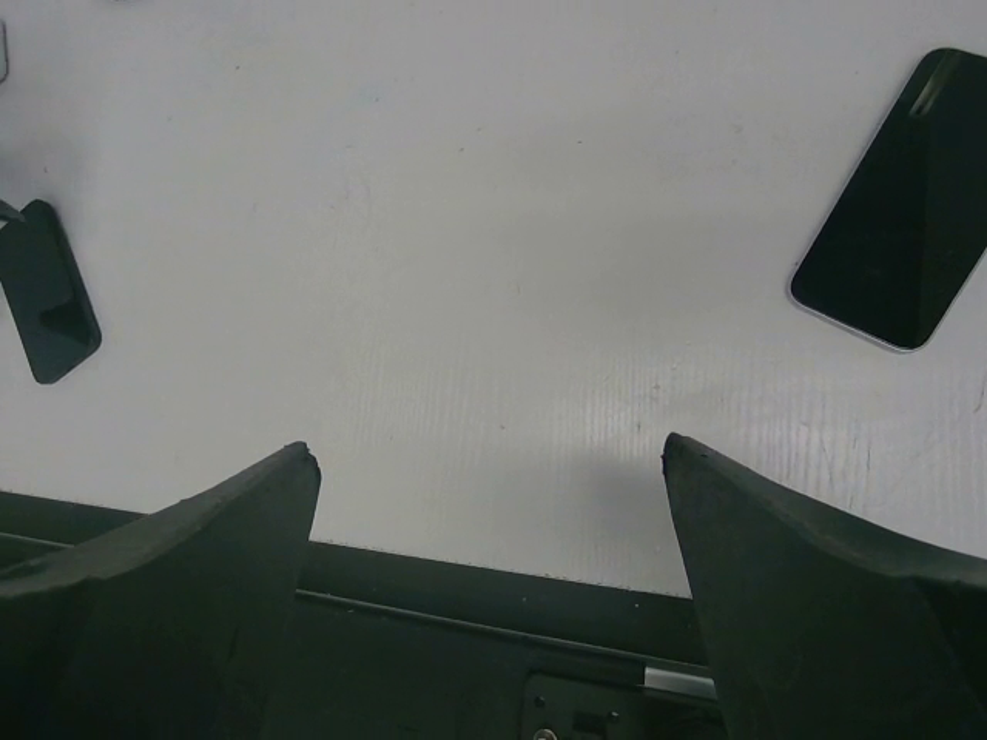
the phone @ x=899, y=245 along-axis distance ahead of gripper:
16.0 cm
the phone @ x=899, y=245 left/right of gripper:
right
